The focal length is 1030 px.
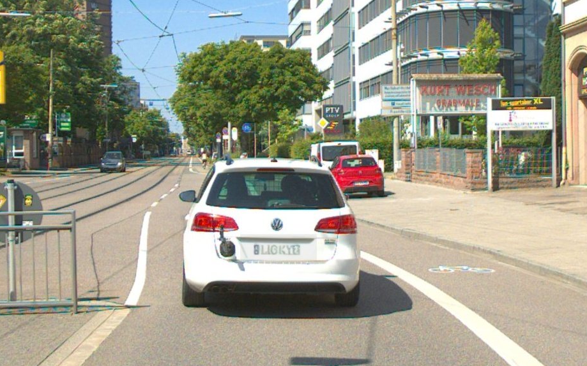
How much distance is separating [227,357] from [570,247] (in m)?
8.79

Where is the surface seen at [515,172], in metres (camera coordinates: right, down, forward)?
(7.47, -0.34, 34.69)

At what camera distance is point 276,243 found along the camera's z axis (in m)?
9.12

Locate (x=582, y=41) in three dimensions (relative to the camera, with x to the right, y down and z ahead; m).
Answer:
(8.86, -4.15, 31.43)

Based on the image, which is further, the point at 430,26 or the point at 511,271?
the point at 430,26

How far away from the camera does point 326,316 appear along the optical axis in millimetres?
9669

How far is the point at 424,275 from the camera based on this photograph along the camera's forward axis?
1283 cm

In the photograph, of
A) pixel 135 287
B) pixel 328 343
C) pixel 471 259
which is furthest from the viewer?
pixel 471 259

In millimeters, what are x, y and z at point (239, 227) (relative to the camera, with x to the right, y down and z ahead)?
(-478, 384, 9267)

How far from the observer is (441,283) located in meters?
12.3

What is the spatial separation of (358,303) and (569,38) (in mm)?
24995

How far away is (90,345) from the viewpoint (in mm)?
8160

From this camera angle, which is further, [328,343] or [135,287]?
[135,287]

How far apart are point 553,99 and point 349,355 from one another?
88.1 ft

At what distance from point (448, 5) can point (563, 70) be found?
36.2m

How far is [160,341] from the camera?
8.34m

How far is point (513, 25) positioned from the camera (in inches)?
2978

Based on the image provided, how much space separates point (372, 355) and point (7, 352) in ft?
9.08

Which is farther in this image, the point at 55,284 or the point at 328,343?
the point at 55,284

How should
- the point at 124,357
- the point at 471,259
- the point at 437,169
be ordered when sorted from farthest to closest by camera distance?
the point at 437,169 > the point at 471,259 > the point at 124,357

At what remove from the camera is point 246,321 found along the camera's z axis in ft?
30.7

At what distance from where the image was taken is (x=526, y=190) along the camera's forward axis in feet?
103

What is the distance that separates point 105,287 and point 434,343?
4716 millimetres
